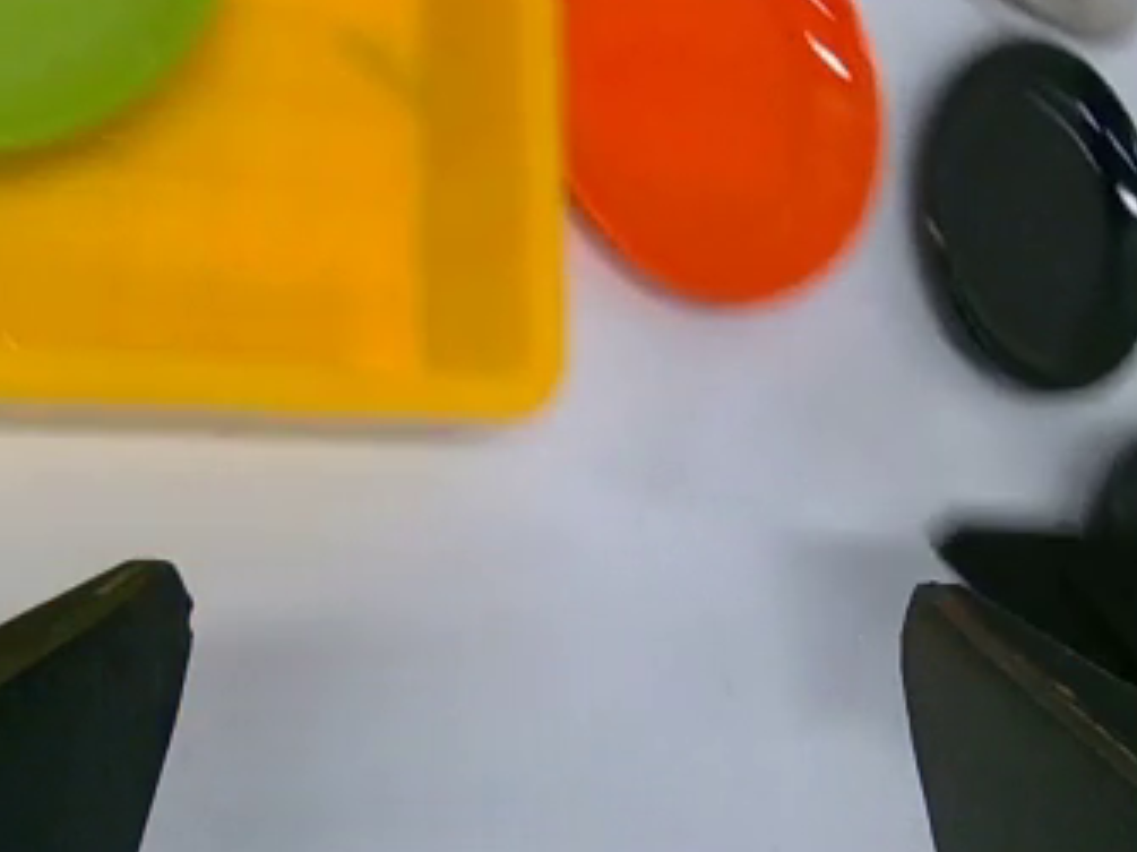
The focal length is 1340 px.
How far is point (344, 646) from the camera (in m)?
0.380
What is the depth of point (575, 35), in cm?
43.3
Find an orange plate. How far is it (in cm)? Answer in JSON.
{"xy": [721, 79], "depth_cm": 46.8}
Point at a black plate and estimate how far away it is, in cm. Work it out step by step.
Location: (1040, 215)
Edges: (1016, 42), (1060, 392)
Span in pixels = sqrt((1060 - 1016)**2 + (392 - 42)**2) = 353 px
Real span ~ 14.5 cm
Distance from the camera = focal length * real span / span in pixels = 1340 * 14.5 / 353 = 55.0 cm
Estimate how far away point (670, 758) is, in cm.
43.9
